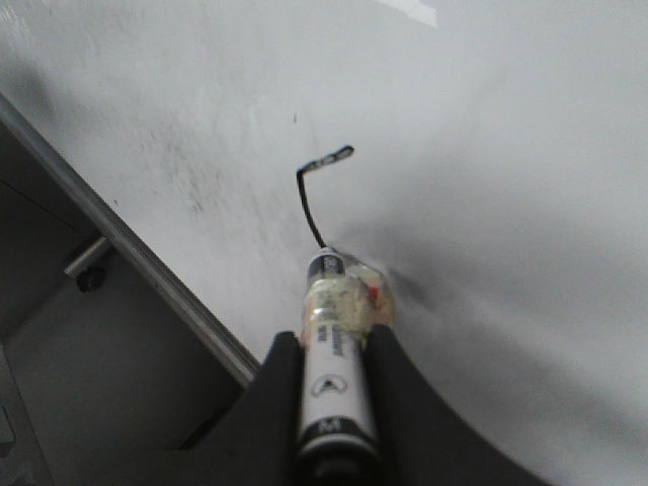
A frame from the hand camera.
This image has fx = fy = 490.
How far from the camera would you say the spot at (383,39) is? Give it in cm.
The depth is 16.6 centimetres.

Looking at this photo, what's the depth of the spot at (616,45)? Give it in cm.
It's about 12.6 centimetres away.

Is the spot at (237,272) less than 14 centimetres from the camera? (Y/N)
N

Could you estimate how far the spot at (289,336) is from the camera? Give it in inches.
About 4.3 inches from the camera.

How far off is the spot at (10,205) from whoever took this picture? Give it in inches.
It's 41.6 inches away.

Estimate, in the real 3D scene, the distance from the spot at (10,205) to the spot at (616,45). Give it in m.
1.190 metres or so.

